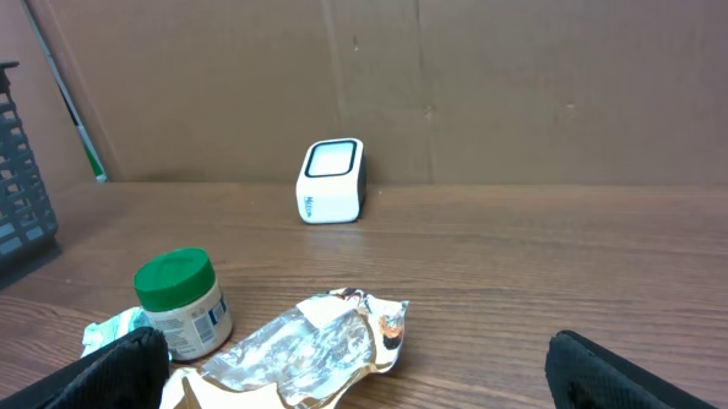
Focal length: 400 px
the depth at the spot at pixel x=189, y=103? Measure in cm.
Close to 77.5 centimeters.
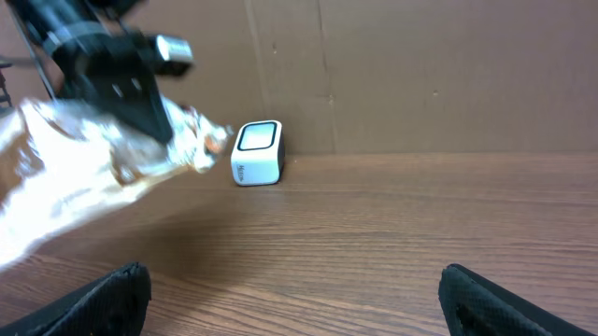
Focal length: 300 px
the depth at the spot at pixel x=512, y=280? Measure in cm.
Close to 29.8 centimeters.
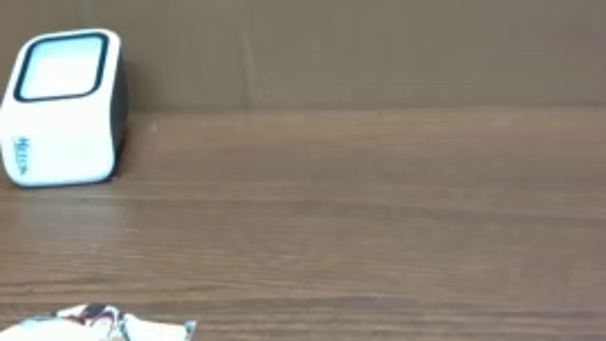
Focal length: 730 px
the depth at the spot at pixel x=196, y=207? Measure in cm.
Close to 50.8 centimeters.
